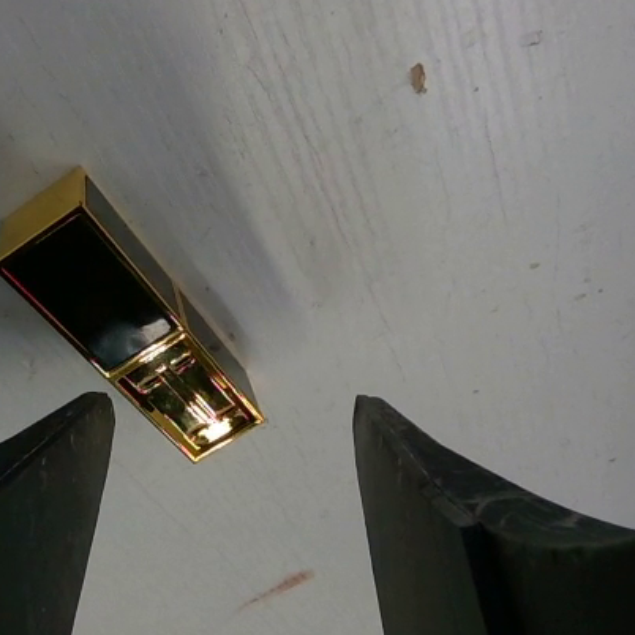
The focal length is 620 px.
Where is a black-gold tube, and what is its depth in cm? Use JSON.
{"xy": [125, 313], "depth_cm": 13.5}
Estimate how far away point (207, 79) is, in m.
0.134
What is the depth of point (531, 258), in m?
0.182
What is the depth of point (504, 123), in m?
0.156
